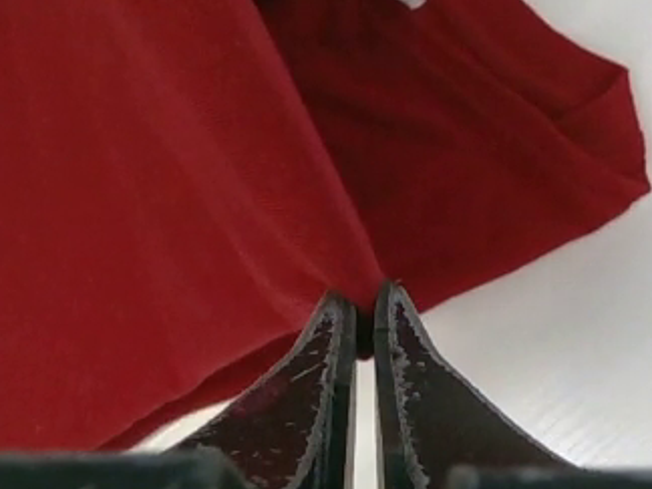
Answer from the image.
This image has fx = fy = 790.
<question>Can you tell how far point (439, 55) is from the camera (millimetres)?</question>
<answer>approx. 268 millimetres</answer>
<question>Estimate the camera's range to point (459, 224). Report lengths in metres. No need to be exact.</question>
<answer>approx. 0.27 metres</answer>
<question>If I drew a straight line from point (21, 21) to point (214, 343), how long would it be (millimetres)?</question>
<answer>approx. 127 millimetres</answer>
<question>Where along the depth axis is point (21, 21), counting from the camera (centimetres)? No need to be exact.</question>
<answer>approx. 27 centimetres</answer>
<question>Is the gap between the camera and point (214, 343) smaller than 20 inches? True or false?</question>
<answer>true</answer>
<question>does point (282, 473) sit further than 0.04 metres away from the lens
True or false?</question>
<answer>true</answer>
